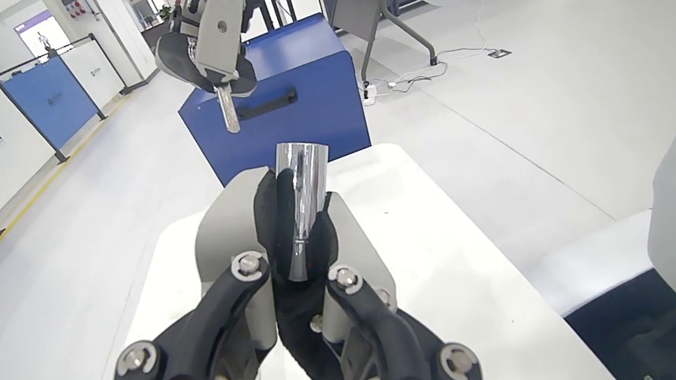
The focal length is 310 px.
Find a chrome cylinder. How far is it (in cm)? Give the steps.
Location: (302, 204)
Opposite edges: (302, 142), (302, 280)
Apparent size = 280 - 142 = 138 px
True size ≈ 5.3 cm
Distance from the camera = focal length * true size / apparent size = 310 * 5.3 / 138 = 11.9 cm
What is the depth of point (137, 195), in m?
2.345
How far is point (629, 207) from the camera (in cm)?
103.5
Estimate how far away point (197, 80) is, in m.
0.172
